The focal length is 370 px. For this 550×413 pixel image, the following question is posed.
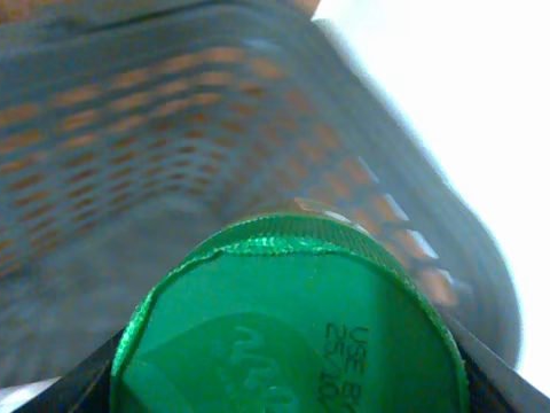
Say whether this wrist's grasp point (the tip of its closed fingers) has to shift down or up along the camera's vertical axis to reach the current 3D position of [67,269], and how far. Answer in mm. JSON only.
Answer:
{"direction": "down", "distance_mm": 25}

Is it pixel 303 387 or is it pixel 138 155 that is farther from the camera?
pixel 138 155

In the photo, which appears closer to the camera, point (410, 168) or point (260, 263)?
point (260, 263)

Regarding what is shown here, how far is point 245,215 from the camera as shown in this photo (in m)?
0.430

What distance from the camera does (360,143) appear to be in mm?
287

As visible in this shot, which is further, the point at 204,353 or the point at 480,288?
the point at 480,288

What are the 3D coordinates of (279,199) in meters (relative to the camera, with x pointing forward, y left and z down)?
(0.381, -0.004, -0.008)

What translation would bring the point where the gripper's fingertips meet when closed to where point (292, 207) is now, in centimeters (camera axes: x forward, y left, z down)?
(27.9, -1.8, -3.3)

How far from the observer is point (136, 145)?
0.299 m

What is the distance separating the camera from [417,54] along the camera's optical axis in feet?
1.261

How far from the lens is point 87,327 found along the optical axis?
34.0 cm

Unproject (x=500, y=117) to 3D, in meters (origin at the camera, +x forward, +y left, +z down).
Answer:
(0.360, -0.220, -0.087)

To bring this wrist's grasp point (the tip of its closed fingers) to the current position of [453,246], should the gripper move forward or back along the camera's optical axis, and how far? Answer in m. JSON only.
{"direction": "forward", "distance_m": 0.175}

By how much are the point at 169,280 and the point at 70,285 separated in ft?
1.096

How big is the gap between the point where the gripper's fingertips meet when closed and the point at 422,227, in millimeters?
218

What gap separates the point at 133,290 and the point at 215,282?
1.100 ft

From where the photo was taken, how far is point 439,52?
14.54 inches

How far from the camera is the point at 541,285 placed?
1.326 feet

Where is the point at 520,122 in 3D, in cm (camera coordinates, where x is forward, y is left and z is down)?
(35.0, -23.4, -8.0)

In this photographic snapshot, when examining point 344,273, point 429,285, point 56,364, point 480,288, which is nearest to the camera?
point 344,273

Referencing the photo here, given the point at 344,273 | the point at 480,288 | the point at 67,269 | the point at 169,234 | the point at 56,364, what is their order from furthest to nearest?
the point at 169,234
the point at 67,269
the point at 56,364
the point at 480,288
the point at 344,273

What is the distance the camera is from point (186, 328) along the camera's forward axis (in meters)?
0.066

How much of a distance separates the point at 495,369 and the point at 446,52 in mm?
377

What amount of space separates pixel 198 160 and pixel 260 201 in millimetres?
78

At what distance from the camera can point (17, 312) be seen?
0.323 m

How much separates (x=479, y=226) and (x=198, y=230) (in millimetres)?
279

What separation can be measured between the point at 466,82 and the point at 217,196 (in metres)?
0.290
